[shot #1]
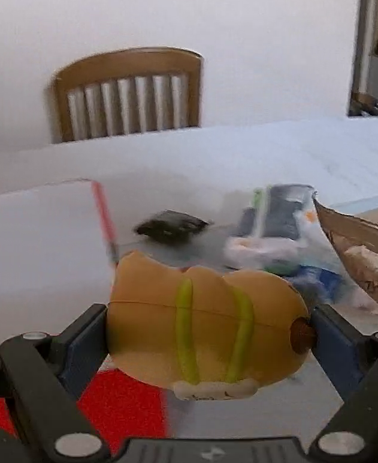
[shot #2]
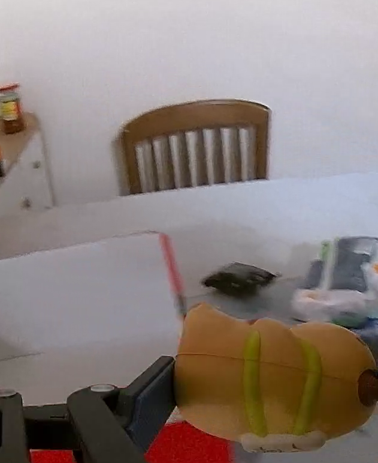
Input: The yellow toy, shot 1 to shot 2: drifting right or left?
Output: right
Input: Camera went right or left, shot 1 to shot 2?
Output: left
